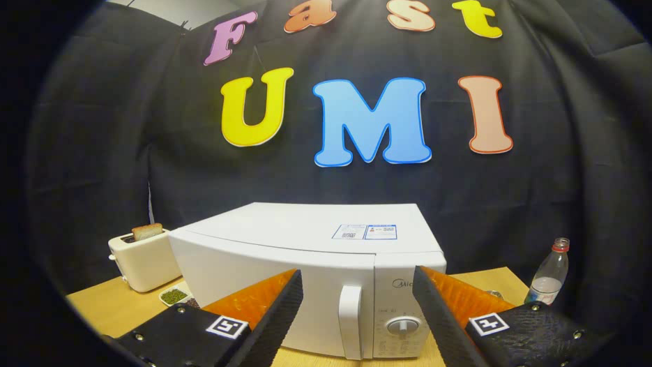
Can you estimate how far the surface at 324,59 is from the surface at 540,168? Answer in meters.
Just about 0.825 m.

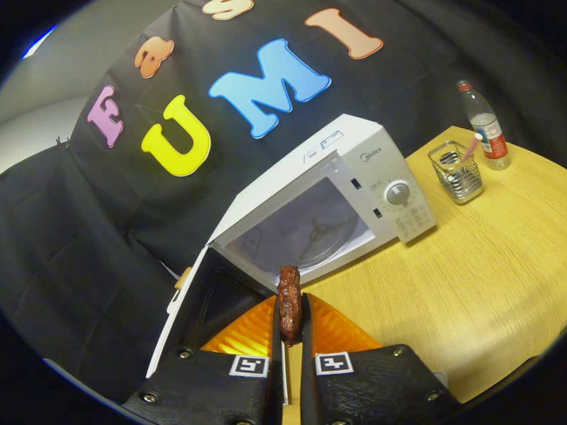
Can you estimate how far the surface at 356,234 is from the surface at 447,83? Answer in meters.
Just about 0.718 m.

